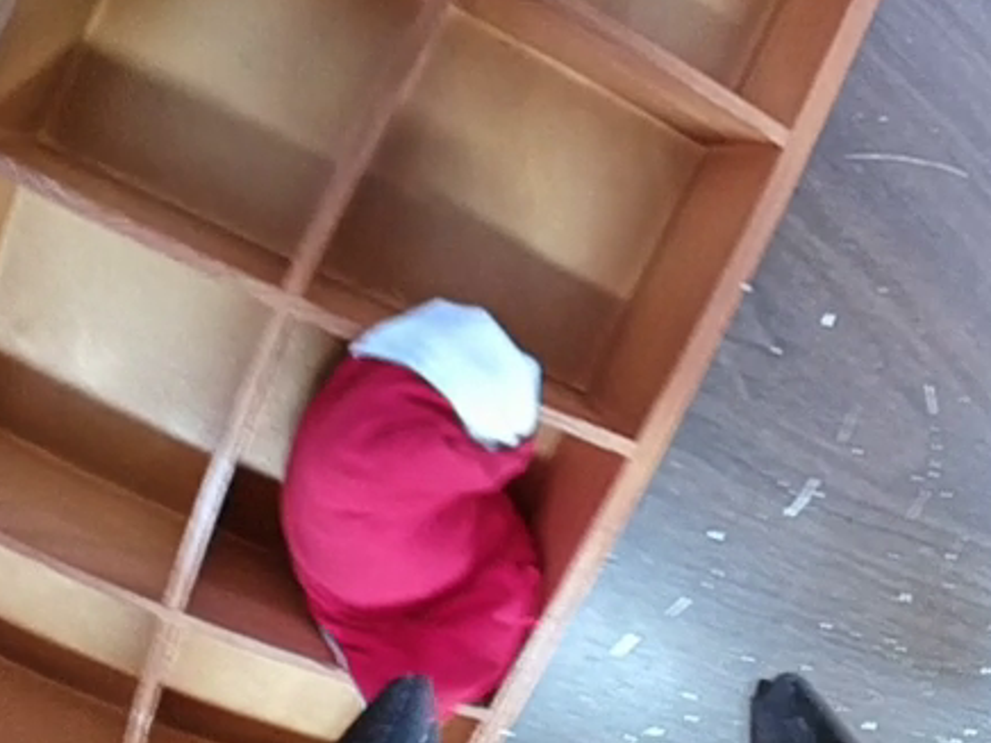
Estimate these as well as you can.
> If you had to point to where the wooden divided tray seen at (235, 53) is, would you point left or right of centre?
left
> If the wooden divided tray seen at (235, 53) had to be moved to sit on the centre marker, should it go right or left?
right
